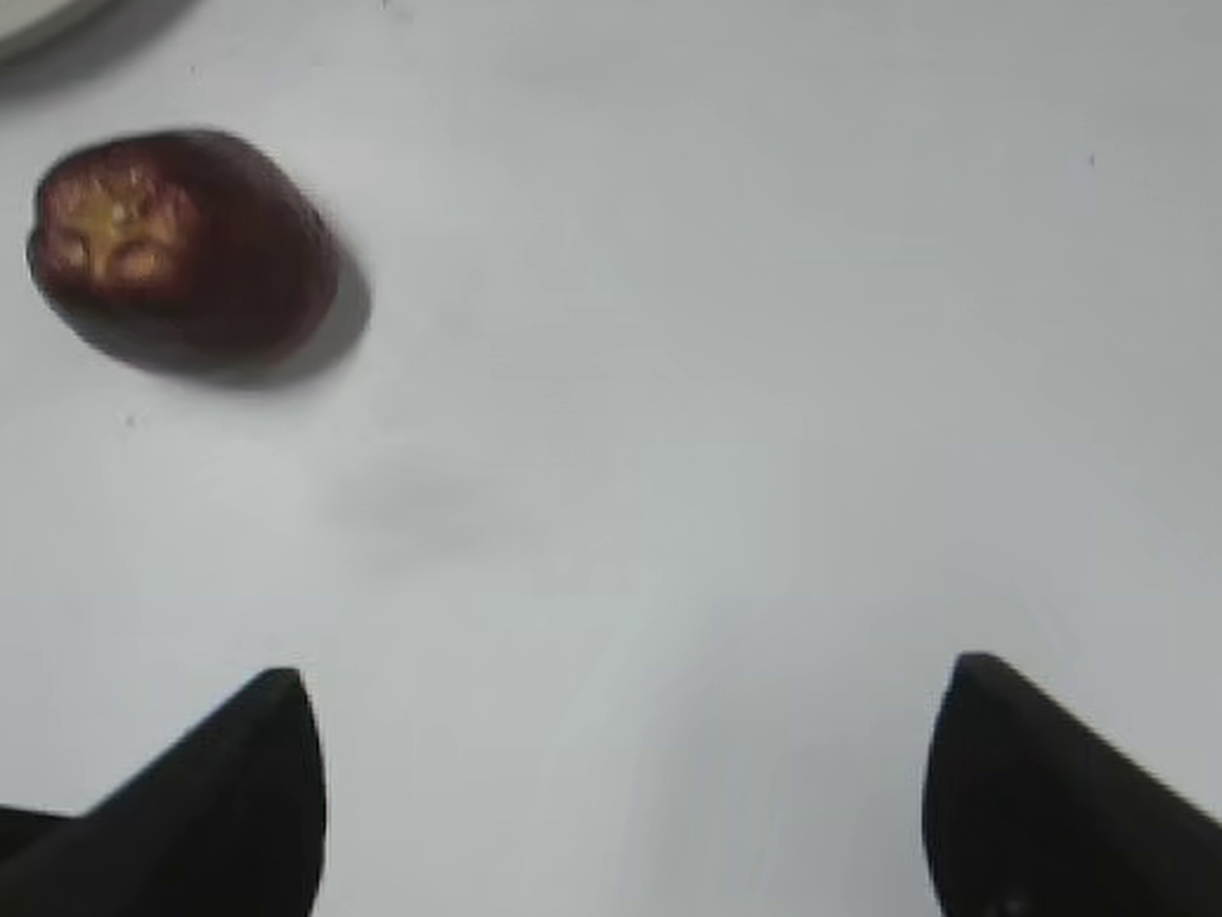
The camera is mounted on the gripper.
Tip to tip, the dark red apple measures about 8.4 cm.
